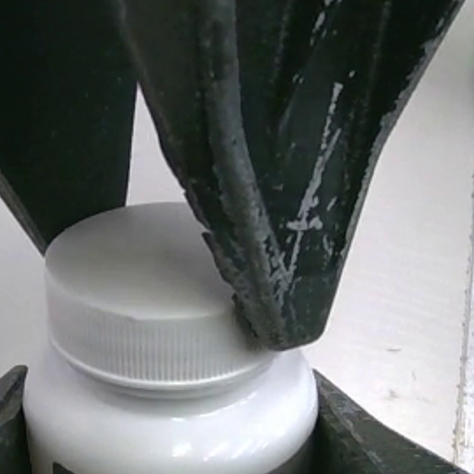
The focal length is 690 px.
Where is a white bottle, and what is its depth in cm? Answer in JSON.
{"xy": [169, 427], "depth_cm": 9.9}
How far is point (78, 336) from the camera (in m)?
0.099
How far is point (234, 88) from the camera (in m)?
0.064
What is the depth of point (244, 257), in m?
0.080
